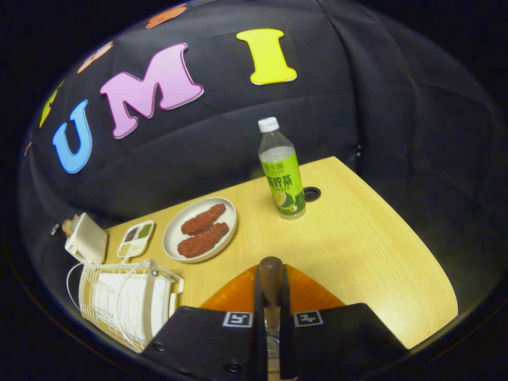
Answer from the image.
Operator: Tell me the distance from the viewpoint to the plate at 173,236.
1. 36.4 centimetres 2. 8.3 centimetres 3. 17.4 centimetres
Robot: 1
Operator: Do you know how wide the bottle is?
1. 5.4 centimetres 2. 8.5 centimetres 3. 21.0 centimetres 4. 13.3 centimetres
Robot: 1
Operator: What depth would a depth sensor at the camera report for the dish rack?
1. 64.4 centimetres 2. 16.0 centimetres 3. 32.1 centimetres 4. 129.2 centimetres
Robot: 2
